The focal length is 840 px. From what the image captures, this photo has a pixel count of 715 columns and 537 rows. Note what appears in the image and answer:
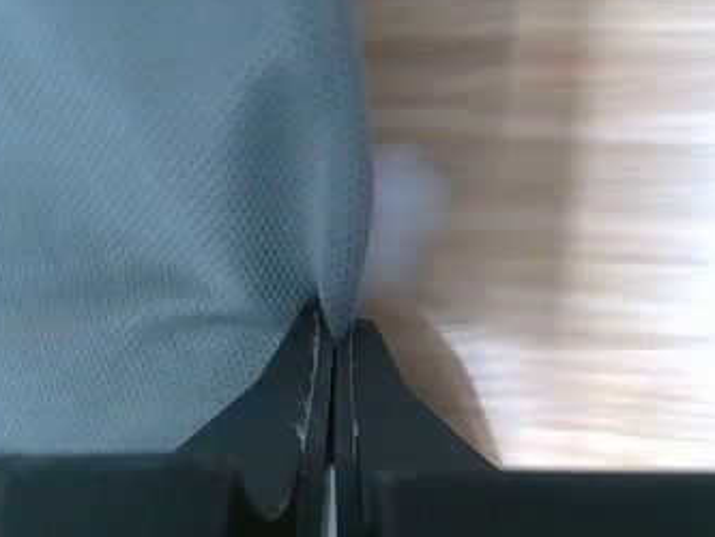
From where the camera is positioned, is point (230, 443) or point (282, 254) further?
point (282, 254)

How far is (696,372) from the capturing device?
0.151 m

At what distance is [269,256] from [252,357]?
0.022 metres

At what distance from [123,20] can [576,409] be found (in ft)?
0.357

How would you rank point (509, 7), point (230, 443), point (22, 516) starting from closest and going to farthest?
point (22, 516)
point (230, 443)
point (509, 7)

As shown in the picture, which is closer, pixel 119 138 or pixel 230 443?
pixel 230 443

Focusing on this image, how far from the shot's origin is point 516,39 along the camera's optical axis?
13.6 centimetres

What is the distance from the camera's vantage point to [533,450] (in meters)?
0.166

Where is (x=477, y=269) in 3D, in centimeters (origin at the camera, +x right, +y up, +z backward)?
(2.2, 0.0, -15.4)

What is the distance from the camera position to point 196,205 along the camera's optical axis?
0.148 m

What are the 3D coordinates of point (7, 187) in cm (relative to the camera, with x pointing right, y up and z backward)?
(-6.7, 1.5, -15.9)

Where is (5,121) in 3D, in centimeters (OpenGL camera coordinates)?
(-6.5, 2.7, -15.4)

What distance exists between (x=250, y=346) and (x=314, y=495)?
88mm

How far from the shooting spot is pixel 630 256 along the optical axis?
0.146 metres

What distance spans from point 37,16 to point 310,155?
5.5 cm

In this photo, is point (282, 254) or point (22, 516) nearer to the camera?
point (22, 516)

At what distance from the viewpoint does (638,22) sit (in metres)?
0.130

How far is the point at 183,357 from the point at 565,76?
8.7 cm

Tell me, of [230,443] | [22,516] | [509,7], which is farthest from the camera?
[509,7]

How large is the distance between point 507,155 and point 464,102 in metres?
0.012

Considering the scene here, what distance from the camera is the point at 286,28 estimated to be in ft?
0.443

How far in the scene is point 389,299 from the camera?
0.161 metres

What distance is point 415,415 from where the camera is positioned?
0.097 meters
